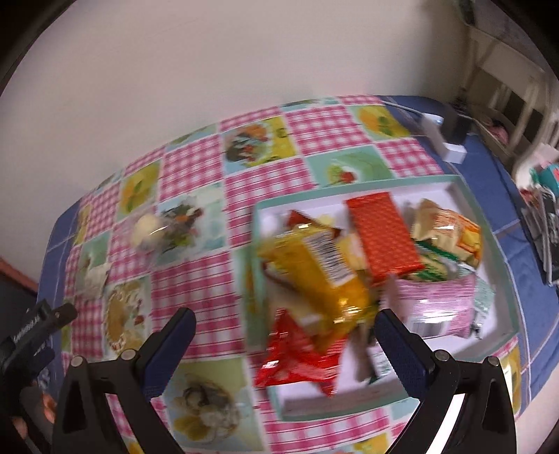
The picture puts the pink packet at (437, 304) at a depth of 131 mm.
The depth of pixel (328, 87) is 344 mm.
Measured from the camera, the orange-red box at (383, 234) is 204 mm away.
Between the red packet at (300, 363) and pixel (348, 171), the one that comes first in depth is the red packet at (300, 363).
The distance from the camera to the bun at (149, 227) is 249 mm.
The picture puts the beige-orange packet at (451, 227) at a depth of 177 mm.
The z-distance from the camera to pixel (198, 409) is 171 mm.
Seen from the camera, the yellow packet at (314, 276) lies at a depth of 154 mm.
